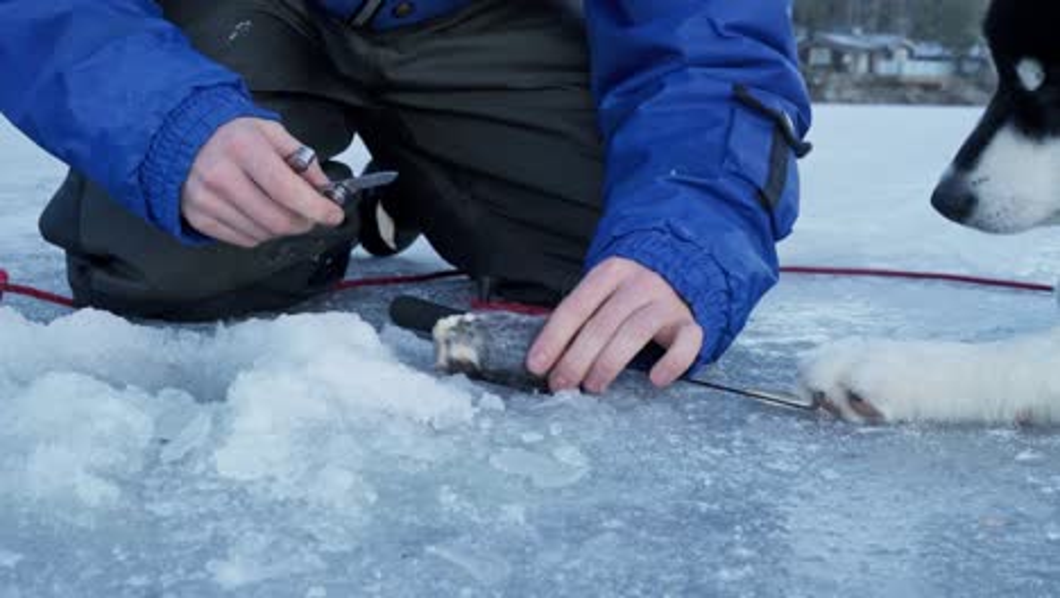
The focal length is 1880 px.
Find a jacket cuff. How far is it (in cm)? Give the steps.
Position in the image: (184, 152)
Opposite edges: (150, 220), (223, 87)
Apparent size = √((223 - 150)² + (220 - 87)²) = 152 px
Physical size ≈ 10.4 cm
Distance from the camera = focal length × physical size / apparent size = 1880 × 10.4 / 152 = 128.6 cm
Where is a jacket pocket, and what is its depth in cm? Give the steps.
Position in the image: (766, 157)
Opposite edges: (744, 87), (789, 232)
Apparent size = √((789 - 744)² + (232 - 87)²) = 152 px
Physical size ≈ 11.3 cm
Distance from the camera = focal length × physical size / apparent size = 1880 × 11.3 / 152 = 139.8 cm
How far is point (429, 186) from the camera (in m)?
1.79
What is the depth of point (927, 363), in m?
1.24
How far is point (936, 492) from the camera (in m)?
1.12
